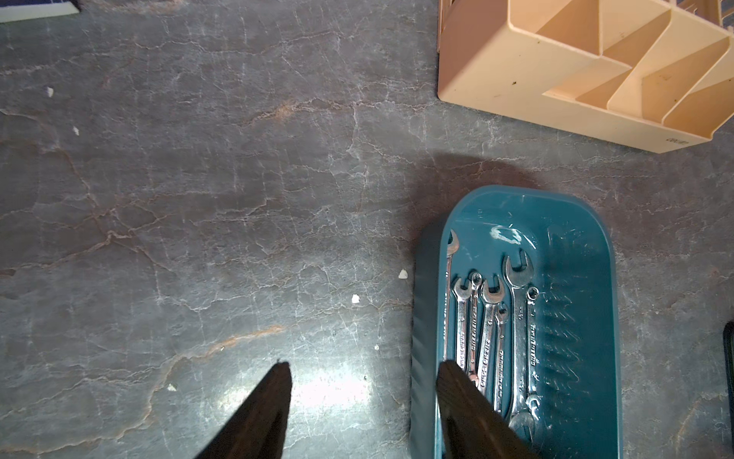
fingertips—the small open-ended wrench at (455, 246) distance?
about 177 millimeters
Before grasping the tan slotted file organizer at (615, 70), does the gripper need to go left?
no
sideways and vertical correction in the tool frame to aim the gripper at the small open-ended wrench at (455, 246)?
right by 86 millimeters, down by 38 millimeters
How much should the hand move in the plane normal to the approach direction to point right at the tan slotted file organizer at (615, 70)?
right by 236 millimeters, up by 102 millimeters
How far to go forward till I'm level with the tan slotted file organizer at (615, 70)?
about 215 millimeters
